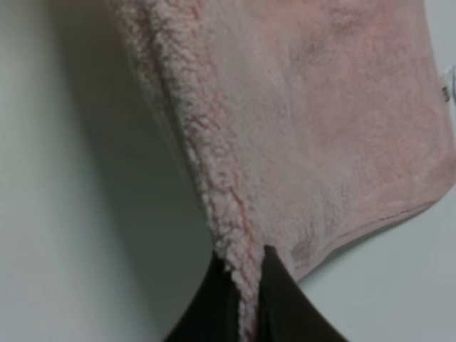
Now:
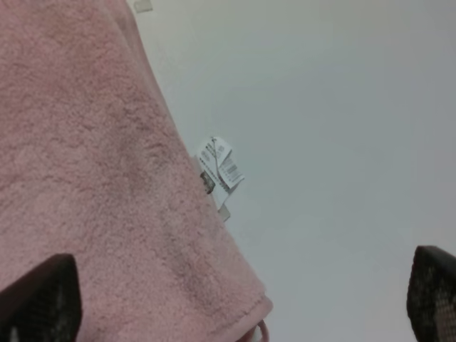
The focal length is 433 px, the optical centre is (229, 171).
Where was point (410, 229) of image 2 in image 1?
out of view
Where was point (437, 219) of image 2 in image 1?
out of view
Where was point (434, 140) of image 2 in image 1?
out of view
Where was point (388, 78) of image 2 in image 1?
out of view
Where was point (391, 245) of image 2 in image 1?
out of view
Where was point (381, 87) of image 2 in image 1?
out of view
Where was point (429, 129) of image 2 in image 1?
out of view
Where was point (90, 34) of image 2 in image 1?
out of view
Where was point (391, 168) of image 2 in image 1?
out of view
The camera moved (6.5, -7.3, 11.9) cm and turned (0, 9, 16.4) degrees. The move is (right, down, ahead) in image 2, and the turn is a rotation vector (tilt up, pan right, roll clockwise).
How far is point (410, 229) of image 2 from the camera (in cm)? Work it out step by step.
In image 1: out of view, so can't triangulate
Depth by eye ≈ 27.2 cm
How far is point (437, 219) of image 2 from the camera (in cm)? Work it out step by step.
In image 1: out of view, so can't triangulate
Depth by eye ≈ 28.4 cm
